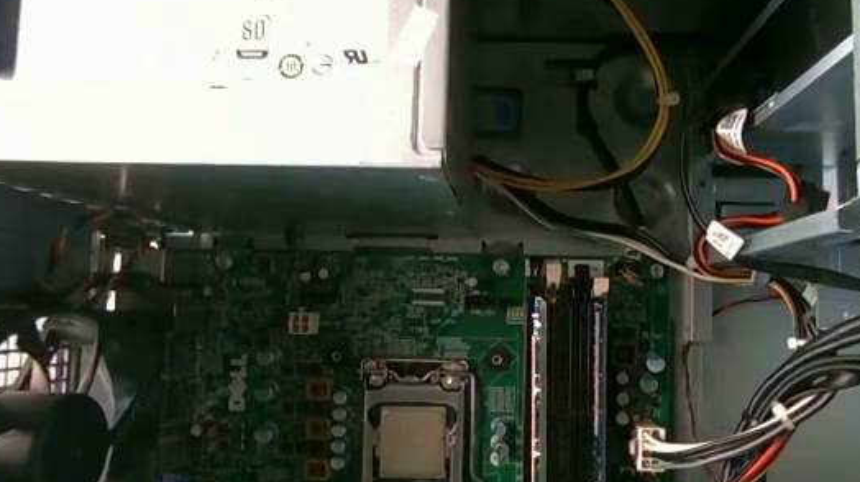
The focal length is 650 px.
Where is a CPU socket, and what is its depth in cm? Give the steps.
Pixel: (414, 436)
Edge pixels: (363, 438), (466, 438)
Size in the image = 466 - 363 = 103 px
True size ≈ 4.7 cm
Distance from the camera = focal length · true size / size in the image = 650 · 4.7 / 103 = 29.7 cm
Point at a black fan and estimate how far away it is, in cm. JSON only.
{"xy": [68, 445], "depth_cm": 20.3}
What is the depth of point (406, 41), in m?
0.169
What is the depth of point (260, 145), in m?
0.168
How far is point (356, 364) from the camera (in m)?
0.303
